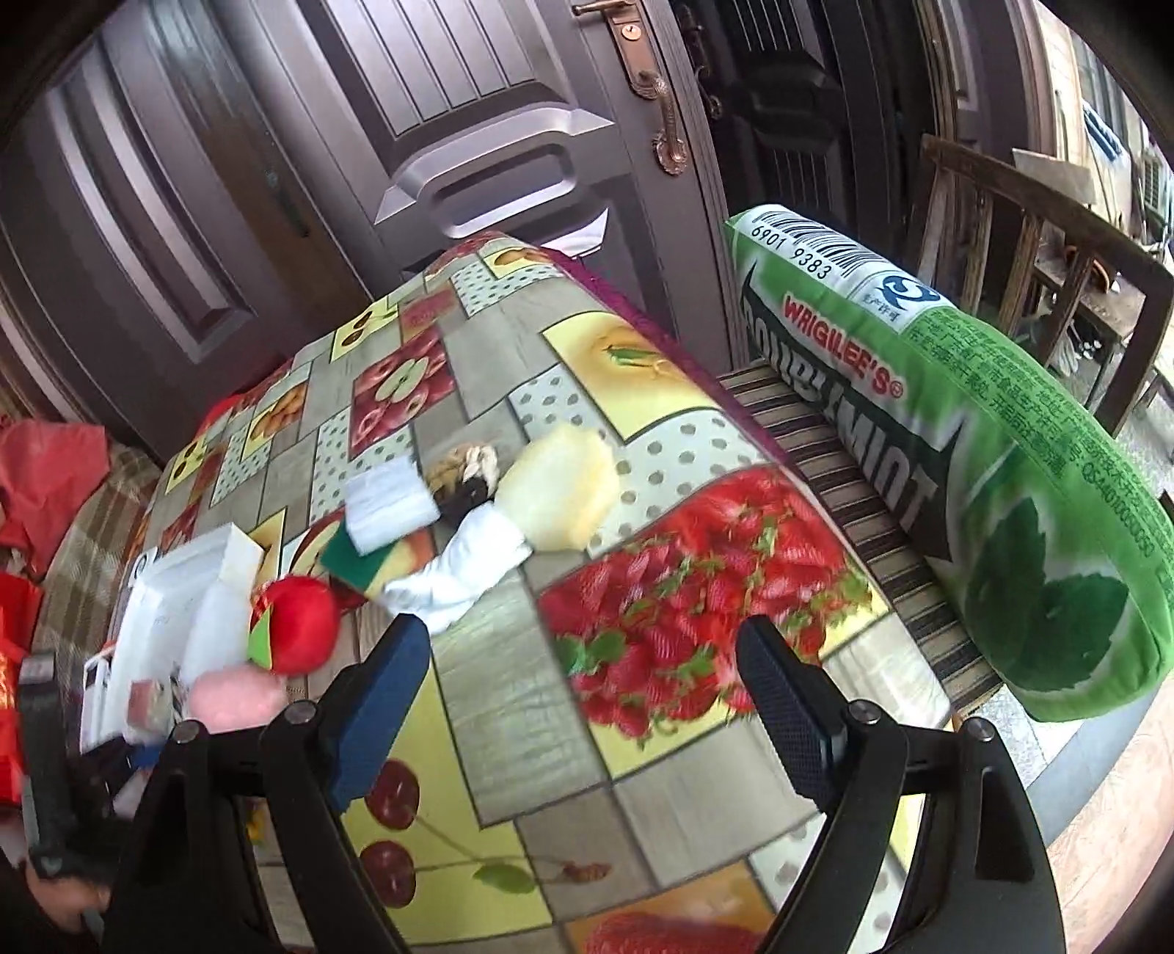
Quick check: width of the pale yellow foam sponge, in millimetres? 59 millimetres
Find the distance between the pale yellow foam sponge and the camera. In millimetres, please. 237 millimetres
